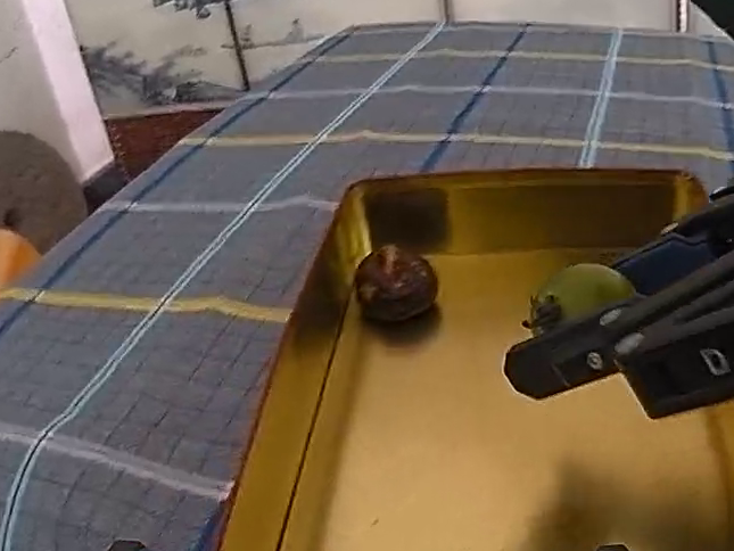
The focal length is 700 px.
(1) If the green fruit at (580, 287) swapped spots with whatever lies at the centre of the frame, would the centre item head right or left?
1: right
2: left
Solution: 1
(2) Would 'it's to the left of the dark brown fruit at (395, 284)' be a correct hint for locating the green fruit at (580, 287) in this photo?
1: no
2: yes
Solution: 1
